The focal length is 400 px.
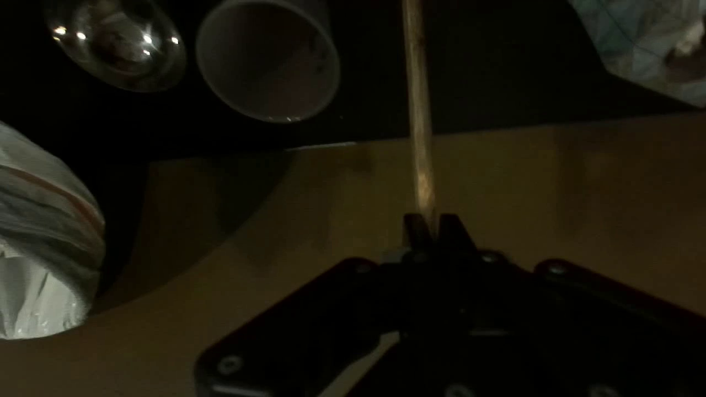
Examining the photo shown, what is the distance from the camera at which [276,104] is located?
0.323 metres

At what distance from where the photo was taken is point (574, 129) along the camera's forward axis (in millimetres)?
544

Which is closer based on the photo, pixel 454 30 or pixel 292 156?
pixel 454 30

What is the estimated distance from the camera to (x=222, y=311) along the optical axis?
518mm

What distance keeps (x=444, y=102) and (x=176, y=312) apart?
441 mm

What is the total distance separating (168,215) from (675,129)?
0.695 meters

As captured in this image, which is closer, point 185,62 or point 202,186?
point 185,62

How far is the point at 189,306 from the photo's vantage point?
1.728 feet

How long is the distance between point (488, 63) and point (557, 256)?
0.243 metres

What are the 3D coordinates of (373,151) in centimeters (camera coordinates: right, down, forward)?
(2.4, -6.8, 56.8)

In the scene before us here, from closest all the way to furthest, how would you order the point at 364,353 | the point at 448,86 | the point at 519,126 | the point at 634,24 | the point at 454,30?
the point at 364,353, the point at 634,24, the point at 454,30, the point at 448,86, the point at 519,126

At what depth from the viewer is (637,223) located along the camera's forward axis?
1.590 ft

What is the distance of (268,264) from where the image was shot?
529 millimetres

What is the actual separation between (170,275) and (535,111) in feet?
1.748

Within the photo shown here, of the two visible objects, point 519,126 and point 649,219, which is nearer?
point 649,219

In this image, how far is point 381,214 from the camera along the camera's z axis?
1.743 ft

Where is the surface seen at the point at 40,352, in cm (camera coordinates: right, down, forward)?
(-41.5, 20.1, 53.3)

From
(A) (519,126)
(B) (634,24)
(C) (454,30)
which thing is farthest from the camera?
(A) (519,126)

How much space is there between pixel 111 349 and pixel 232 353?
1.798ft

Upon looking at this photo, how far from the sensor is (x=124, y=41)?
0.415m

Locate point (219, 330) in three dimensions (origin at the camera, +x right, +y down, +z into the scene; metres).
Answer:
(-0.172, 0.164, 0.511)

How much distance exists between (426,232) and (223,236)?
0.454 meters

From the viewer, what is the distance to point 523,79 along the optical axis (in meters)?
0.493
